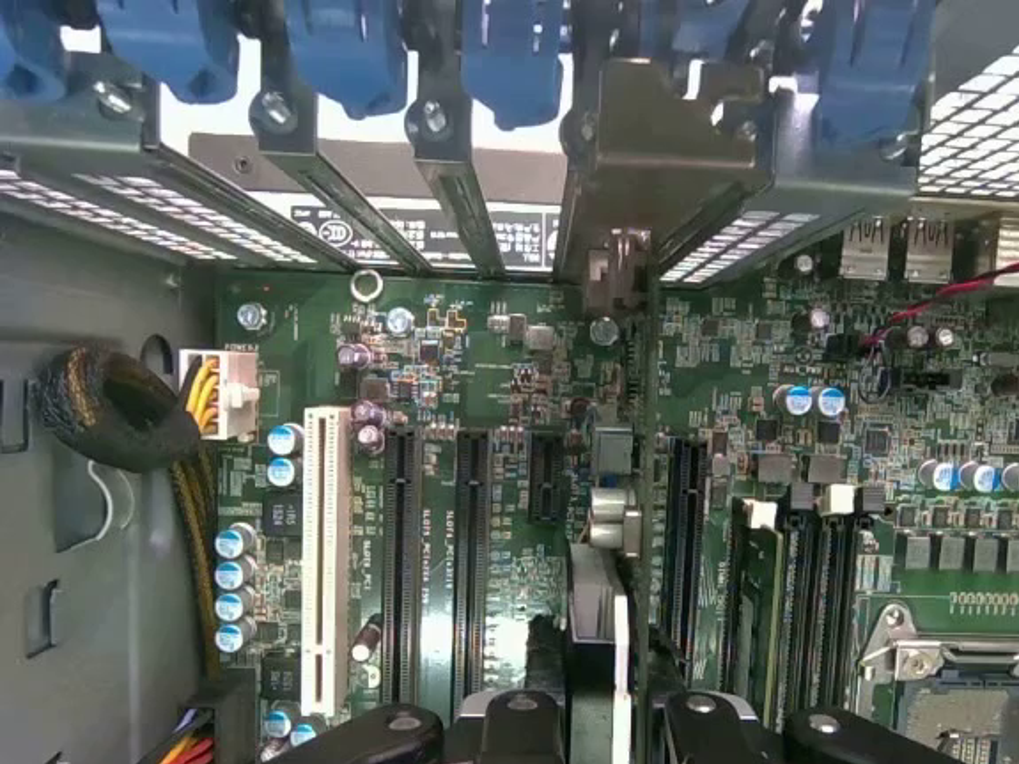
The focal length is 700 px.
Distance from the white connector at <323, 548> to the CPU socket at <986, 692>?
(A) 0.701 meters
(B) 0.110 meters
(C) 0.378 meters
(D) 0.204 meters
D
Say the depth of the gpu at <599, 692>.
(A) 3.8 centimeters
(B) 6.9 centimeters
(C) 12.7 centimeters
C
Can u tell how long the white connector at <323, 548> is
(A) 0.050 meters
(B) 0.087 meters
B
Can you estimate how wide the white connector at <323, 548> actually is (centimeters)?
1.3 centimeters.
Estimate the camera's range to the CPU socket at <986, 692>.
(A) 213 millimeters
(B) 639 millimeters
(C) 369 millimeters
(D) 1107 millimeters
A
